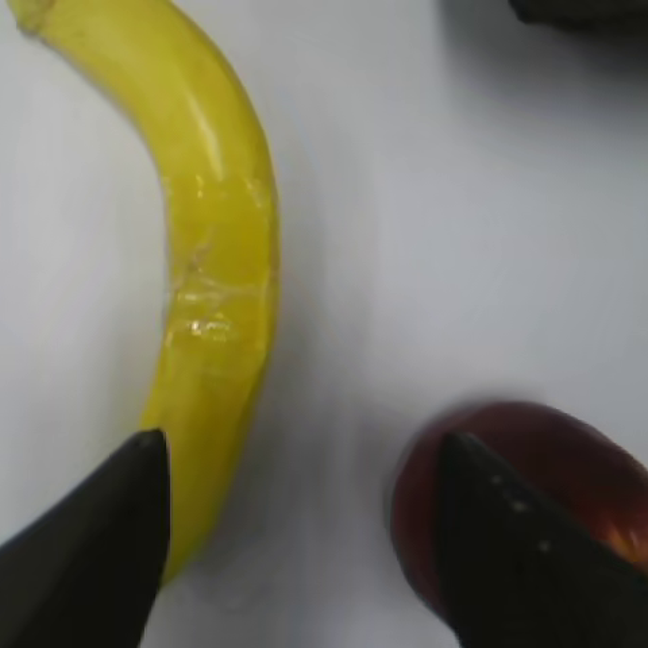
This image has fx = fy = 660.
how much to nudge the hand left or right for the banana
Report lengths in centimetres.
Left 4.5 centimeters.
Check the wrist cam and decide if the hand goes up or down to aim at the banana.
Up.
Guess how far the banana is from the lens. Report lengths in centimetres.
About 18.3 centimeters.
